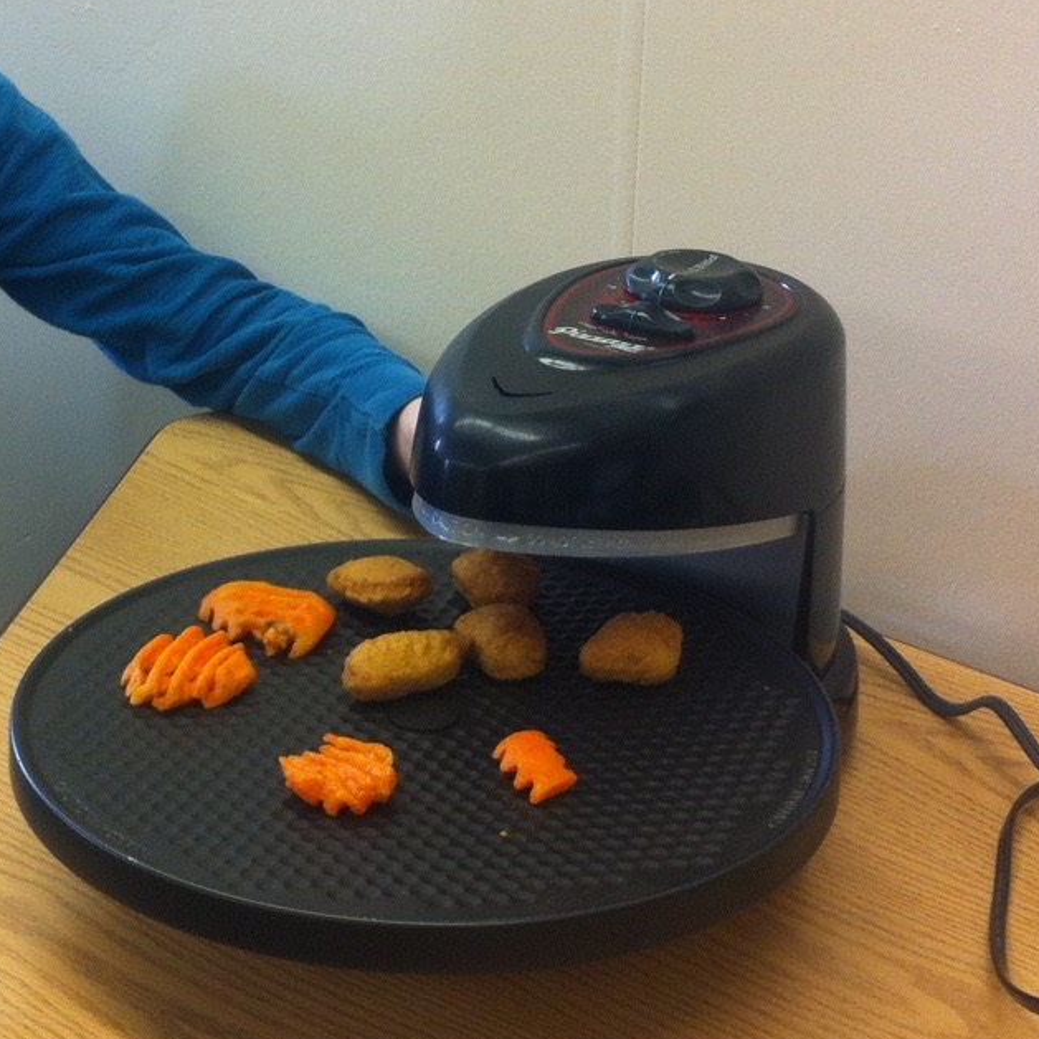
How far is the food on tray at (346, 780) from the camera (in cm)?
68.5
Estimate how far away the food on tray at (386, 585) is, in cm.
79.9
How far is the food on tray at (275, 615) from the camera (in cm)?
78.3
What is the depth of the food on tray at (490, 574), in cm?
79.6
